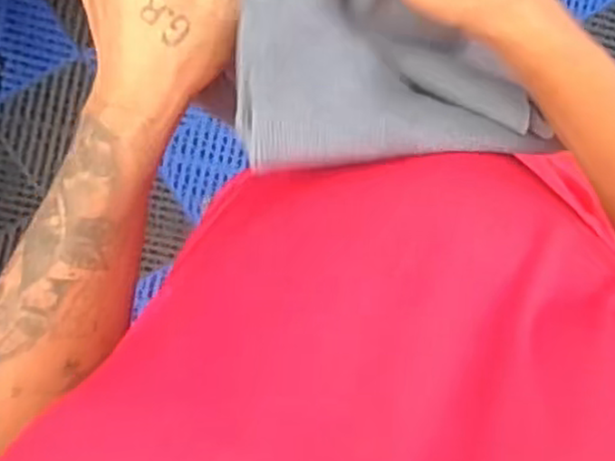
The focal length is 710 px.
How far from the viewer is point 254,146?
1.072 ft

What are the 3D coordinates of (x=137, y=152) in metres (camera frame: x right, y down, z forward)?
(-0.078, -0.039, 0.372)

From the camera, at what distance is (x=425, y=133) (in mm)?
349

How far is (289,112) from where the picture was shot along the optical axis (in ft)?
1.059

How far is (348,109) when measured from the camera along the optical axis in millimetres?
328

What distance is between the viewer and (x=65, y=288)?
0.386 metres

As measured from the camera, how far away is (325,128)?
32.6 centimetres

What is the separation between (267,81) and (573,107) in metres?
0.156

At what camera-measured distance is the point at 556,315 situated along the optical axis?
0.812 ft

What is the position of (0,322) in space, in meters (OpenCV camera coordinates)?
(-0.142, 0.043, 0.391)

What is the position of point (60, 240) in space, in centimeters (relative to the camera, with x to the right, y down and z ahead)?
(-11.4, 0.3, 38.2)

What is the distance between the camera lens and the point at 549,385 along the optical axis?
21.8cm

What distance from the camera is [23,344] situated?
0.388 m
